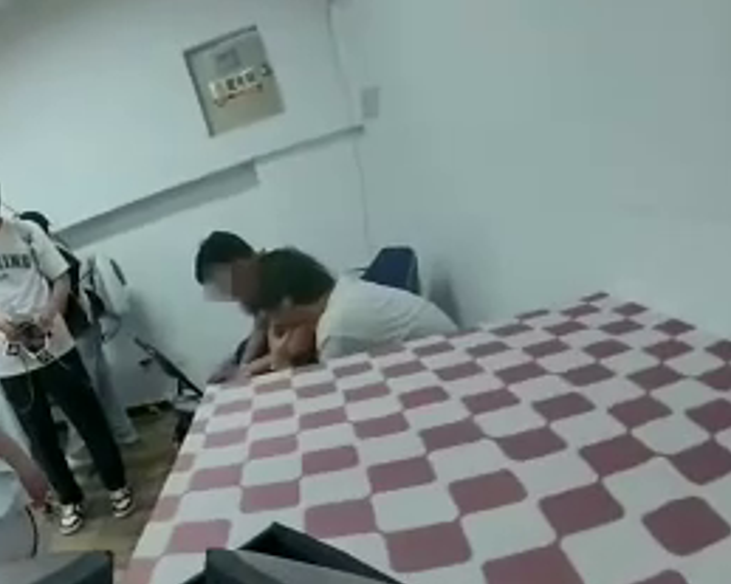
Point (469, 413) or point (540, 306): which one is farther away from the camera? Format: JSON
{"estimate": "point (540, 306)"}
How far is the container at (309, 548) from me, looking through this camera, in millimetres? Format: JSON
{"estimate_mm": 328}
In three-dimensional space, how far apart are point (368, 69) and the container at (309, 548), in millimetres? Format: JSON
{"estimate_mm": 2338}
